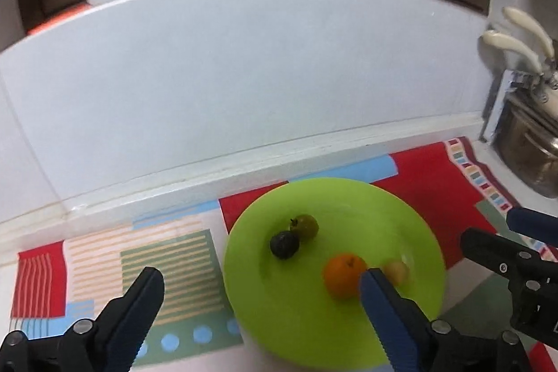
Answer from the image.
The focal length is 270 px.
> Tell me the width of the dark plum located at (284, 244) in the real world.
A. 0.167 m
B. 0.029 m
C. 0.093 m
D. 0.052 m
B
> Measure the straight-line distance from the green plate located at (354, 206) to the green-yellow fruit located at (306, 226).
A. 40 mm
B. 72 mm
B
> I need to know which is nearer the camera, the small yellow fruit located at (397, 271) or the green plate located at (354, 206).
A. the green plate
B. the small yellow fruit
B
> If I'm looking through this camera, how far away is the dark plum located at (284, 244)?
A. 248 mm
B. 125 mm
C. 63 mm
A
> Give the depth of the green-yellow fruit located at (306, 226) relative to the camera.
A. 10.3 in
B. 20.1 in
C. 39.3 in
A
